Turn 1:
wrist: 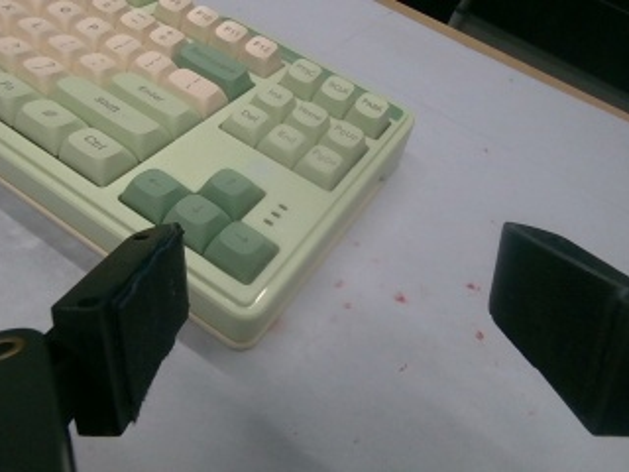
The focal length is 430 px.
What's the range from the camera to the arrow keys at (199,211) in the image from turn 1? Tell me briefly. Looks like 14.7 cm.
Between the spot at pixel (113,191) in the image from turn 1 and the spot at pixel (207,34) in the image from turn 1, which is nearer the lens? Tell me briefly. Going with the spot at pixel (113,191) in the image from turn 1.
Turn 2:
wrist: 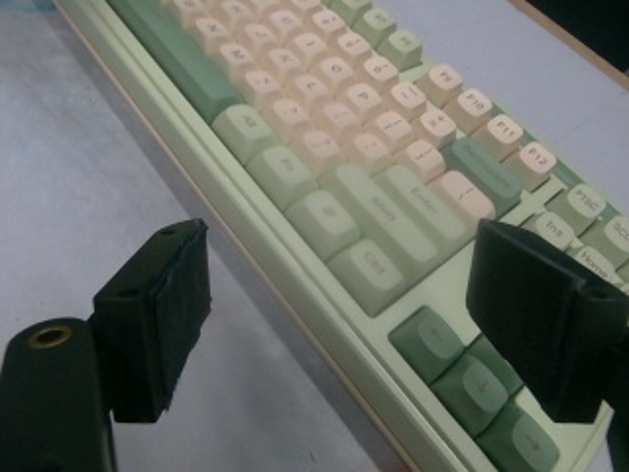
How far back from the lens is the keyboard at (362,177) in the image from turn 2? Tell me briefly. It's about 15.8 cm away.
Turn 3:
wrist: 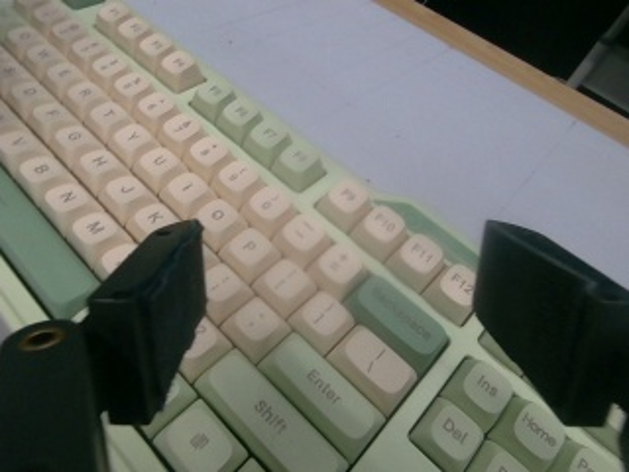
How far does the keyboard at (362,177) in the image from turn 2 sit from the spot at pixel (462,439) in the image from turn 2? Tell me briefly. About 9.1 cm apart.
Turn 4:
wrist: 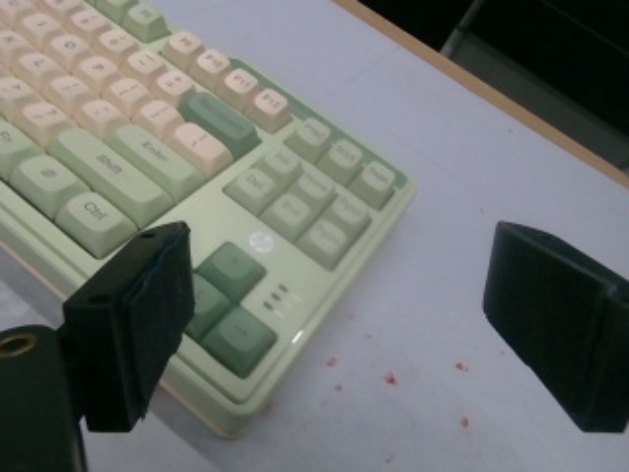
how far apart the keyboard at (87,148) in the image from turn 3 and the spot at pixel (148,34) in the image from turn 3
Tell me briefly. The distance is about 8.5 cm.
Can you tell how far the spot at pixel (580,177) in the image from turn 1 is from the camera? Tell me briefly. Depth: 30.0 cm.
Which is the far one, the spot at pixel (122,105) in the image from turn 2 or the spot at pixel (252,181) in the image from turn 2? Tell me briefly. It's the spot at pixel (122,105) in the image from turn 2.
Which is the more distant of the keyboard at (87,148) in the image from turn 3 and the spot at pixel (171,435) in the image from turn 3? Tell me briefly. I'd go with the keyboard at (87,148) in the image from turn 3.
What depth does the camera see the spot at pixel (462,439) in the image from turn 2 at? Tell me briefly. Looks like 12.2 cm.
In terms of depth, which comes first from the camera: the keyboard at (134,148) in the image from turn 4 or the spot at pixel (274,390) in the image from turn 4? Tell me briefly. Pretty sure it's the spot at pixel (274,390) in the image from turn 4.
